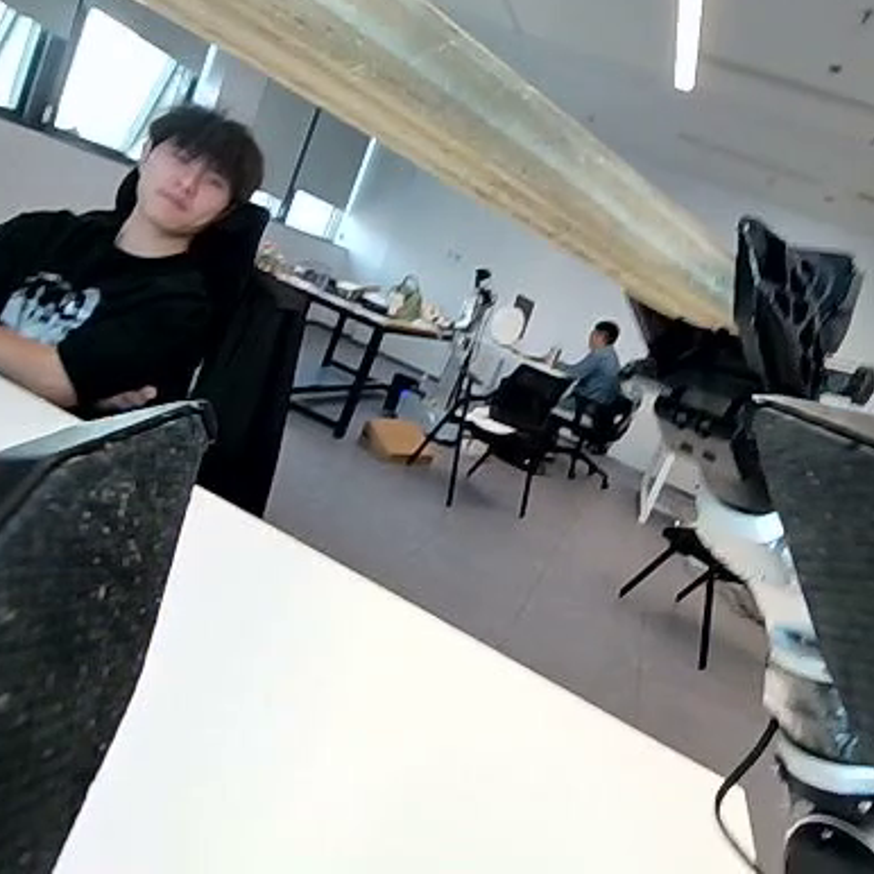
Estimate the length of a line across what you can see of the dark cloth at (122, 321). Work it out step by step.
Physical size ~ 38.6 cm
Edges: (16, 217), (187, 386)
Size in pixels = sqrt((187 - 16)**2 + (386 - 217)**2) = 240 px
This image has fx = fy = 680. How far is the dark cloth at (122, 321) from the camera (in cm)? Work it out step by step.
Depth = focal length * physical size / size in pixels = 680 * 38.6 / 240 = 109.4 cm
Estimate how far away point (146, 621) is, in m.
0.082
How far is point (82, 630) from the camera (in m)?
0.068
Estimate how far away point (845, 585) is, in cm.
7.5
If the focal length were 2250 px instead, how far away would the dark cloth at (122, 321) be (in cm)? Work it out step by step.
Depth = focal length * physical size / size in pixels = 2250 * 38.6 / 240 = 361.9 cm
